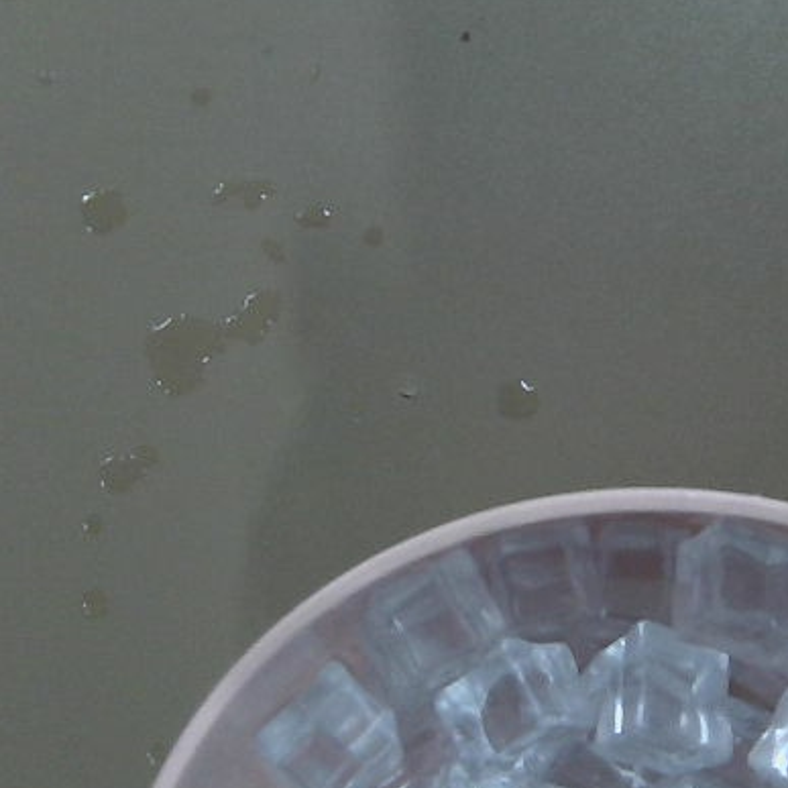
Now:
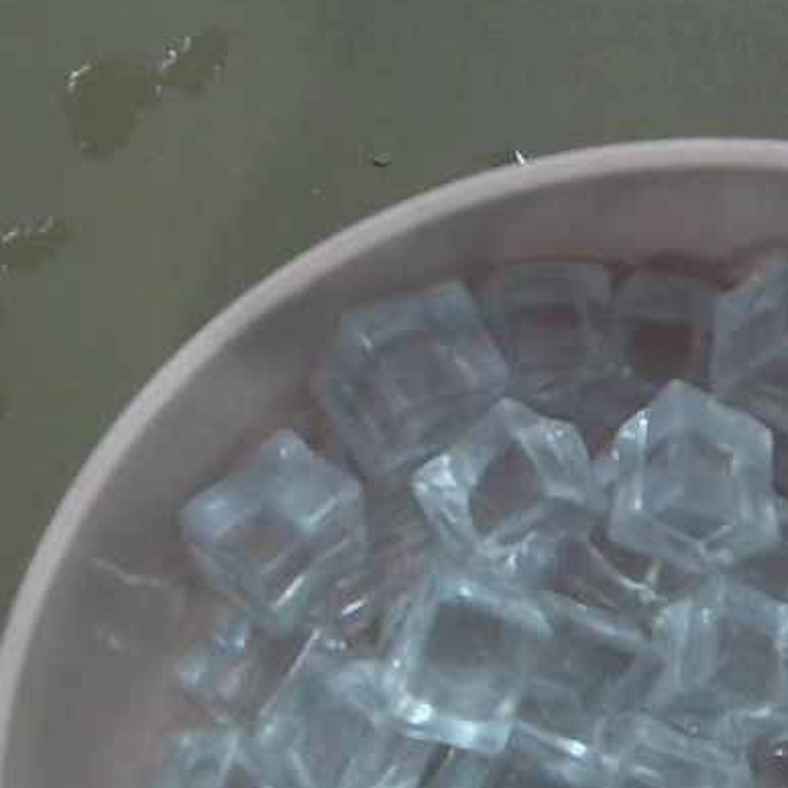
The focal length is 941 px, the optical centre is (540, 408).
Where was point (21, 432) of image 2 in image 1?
[117, 624]
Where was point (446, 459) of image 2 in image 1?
[463, 683]
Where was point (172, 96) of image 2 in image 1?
[236, 345]
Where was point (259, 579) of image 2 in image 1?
[317, 780]
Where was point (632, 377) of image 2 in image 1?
[609, 617]
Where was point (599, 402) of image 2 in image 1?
[585, 630]
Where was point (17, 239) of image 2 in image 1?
[113, 463]
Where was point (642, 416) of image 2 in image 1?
[621, 641]
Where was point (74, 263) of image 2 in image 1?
[159, 483]
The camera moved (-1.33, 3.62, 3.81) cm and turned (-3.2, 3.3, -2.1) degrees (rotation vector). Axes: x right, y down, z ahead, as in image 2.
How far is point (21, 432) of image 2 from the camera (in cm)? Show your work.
In image 1: (117, 624)
Lens distortion: small
Without the rotation = (117, 624) rotated by (3.2, -3.3, 2.1) degrees = (48, 558)
Parallax in y = 558 - 432 = 126 px
Pixels from centre = 558 - 408 = 150 px
Depth = (focal length × move down - pixels from centre × move ahead) / parallax = (941 × 3.62 - 150 × 3.81) / 126 = (3406.42 - 571.5) / 126 = 2834.92 / 126 = 22.5 cm
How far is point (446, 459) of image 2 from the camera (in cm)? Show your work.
In image 1: (463, 683)
Lens distortion: small
Without the rotation = (463, 683) rotated by (3.2, -3.3, 2.1) degrees = (401, 624)
Parallax in y = 624 - 459 = 165 px
Pixels from centre = 624 - 408 = 216 px
Depth = (focal length × move down - pixels from centre × move ahead) / parallax = (941 × 3.62 - 216 × 3.81) / 165 = (3406.42 - 822.96) / 165 = 2583.46 / 165 = 15.7 cm
